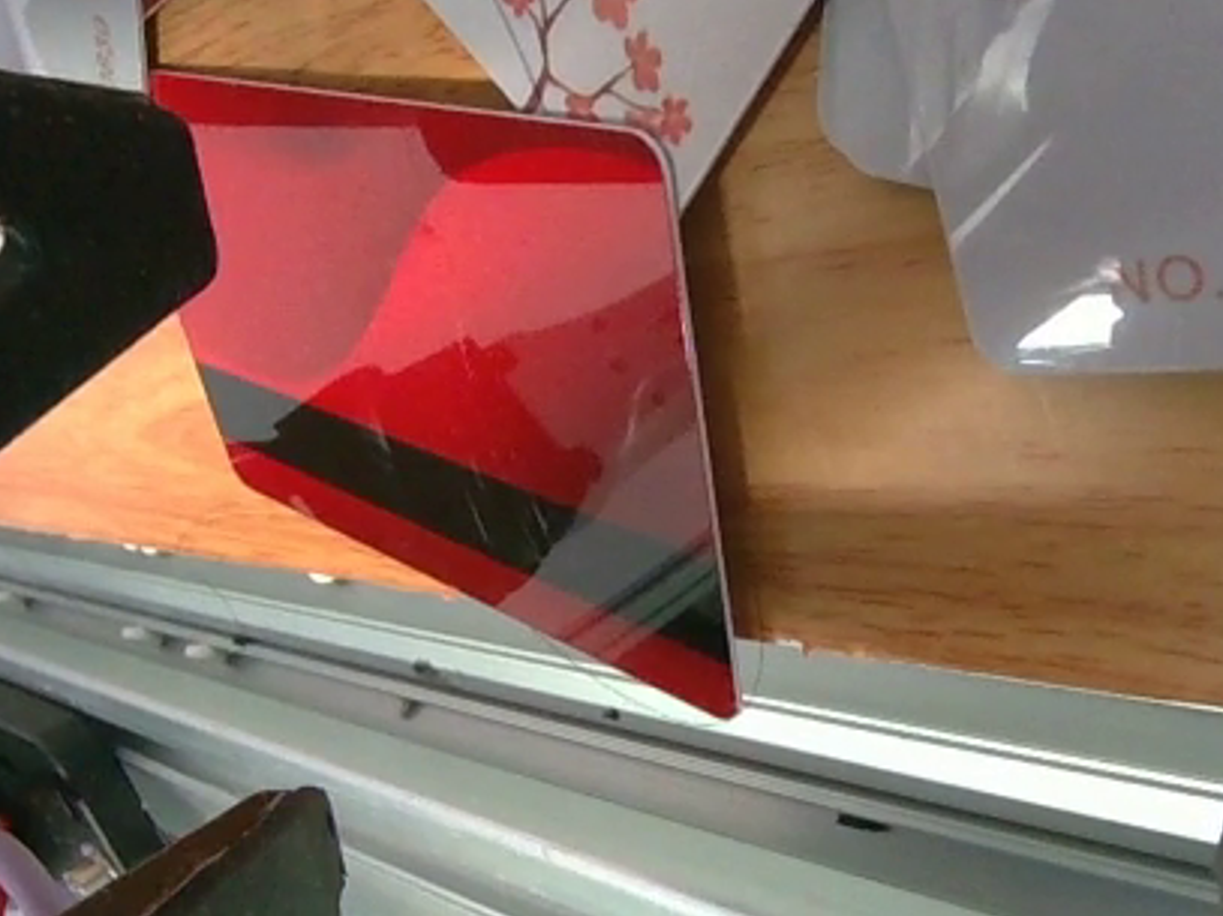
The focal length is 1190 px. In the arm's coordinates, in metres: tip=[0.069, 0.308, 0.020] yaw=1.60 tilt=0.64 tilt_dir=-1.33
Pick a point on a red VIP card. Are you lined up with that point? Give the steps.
Red VIP card: at (443, 355)
Spot straight below the gripper: (965, 646)
Offset right in the image ≈ -0.047 m
Offset up in the image ≈ 0.026 m
Image right, in the arm's axes = (cos(yaw), sin(yaw)) = (cos(1.60), sin(1.60)) = (-0.029, 1.000)
Image up, in the arm's axes = (-sin(yaw), cos(yaw)) = (-1.000, -0.029)
Move = offset right × image right + offset up × image up = -0.047 × (-0.029, 1.000) + 0.026 × (-1.000, -0.029) = (-0.025, -0.048) m
Goal = tip + move = (0.069, 0.308) + (-0.025, -0.048) = (0.044, 0.260) m
Length of the move = √((-0.025)² + (-0.048)²) = 0.054 m
Lined up (within 0.02 m)? 0.054 ≥ 0.02, so no
